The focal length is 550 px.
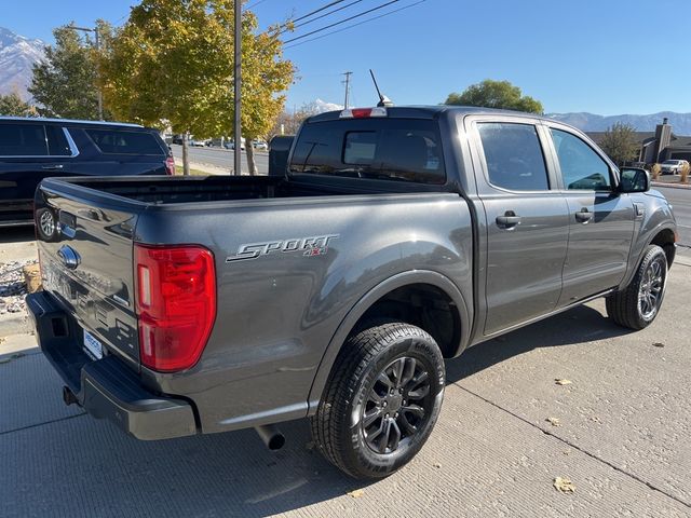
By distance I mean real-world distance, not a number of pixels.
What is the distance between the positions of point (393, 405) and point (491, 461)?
27.4 inches

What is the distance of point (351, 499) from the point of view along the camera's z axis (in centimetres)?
270

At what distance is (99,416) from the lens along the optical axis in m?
2.30

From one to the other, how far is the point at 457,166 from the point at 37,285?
417 cm

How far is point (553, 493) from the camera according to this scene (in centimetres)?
276

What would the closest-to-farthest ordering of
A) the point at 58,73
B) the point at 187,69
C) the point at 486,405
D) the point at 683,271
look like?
1. the point at 486,405
2. the point at 683,271
3. the point at 187,69
4. the point at 58,73

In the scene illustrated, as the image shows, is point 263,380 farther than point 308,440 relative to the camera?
No

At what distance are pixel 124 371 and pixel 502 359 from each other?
306 centimetres

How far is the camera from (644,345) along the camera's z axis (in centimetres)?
475

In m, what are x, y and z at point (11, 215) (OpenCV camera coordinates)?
(-4.89, -0.64, 8.02)

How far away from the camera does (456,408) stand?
3.60m

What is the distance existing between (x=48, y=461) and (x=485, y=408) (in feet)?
8.53

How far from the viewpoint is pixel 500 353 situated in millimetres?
4551

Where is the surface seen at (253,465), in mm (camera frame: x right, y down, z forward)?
(-499, 1119, 2965)

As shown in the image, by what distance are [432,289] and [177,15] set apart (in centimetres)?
1300

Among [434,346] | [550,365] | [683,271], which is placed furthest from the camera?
[683,271]

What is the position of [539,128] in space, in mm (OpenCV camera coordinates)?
(1348, -905, 3811)

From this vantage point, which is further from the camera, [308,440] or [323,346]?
[308,440]

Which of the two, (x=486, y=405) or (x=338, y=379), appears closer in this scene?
(x=338, y=379)

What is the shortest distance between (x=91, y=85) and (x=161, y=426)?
28.8m

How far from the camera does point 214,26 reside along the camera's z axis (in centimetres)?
1267

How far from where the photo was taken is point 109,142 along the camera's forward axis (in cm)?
857

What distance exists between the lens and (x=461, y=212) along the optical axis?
3.02 meters
